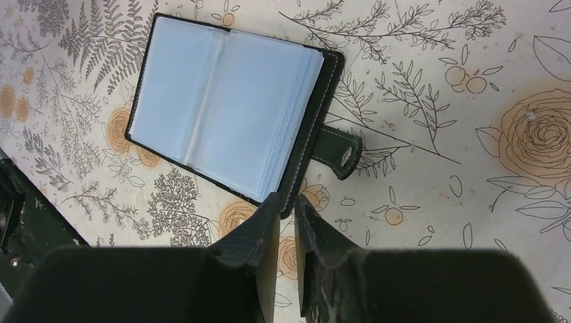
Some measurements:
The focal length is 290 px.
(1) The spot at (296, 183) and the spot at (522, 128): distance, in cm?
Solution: 11.3 centimeters
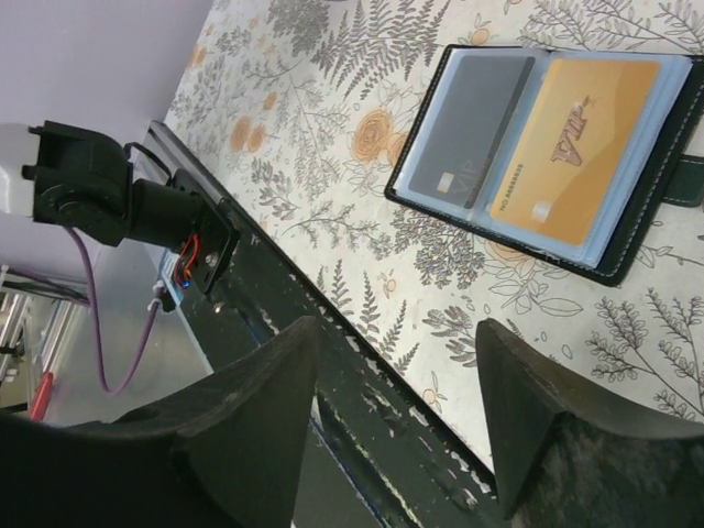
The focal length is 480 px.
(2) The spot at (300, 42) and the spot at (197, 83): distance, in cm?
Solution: 24.0 centimeters
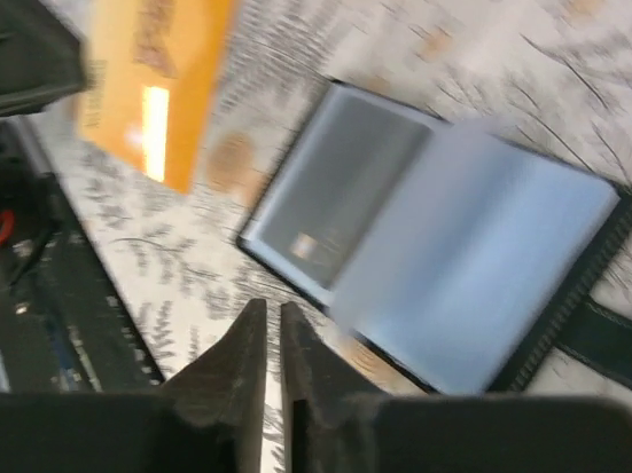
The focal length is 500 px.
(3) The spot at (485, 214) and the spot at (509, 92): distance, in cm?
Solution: 6.0 centimeters
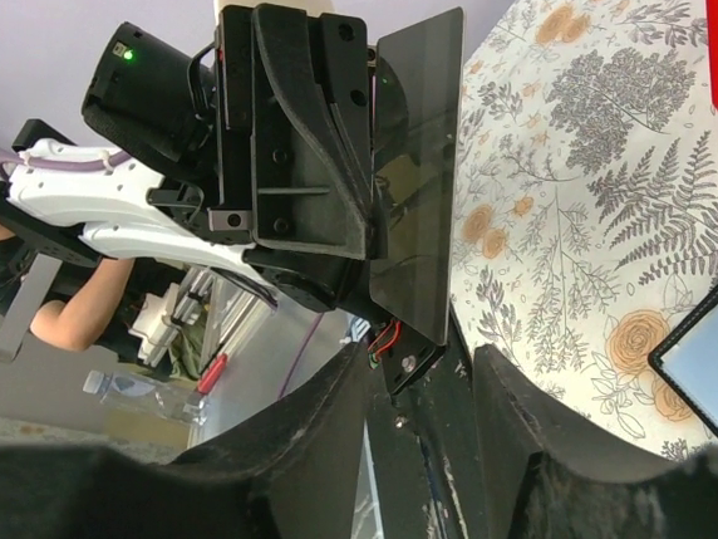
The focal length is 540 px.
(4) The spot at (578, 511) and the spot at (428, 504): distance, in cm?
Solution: 36.4 centimeters
